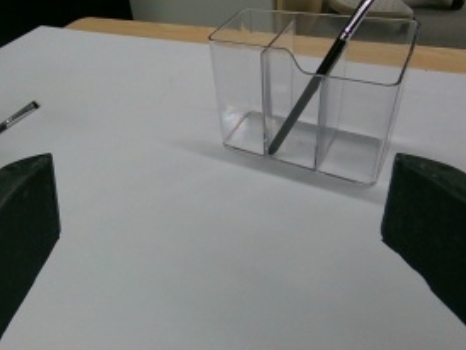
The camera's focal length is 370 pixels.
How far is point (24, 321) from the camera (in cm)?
22.7
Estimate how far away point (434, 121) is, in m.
0.308
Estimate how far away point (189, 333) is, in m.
0.207
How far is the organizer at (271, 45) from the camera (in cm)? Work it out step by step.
Real size ≈ 12.6 cm
Opposite edges: (211, 57), (397, 105)
Size in the image = √((397 − 211)² + (105 − 57)²) = 192 px
Depth = focal length × real size ÷ size in the image = 370 × 12.6 ÷ 192 = 24.3 cm
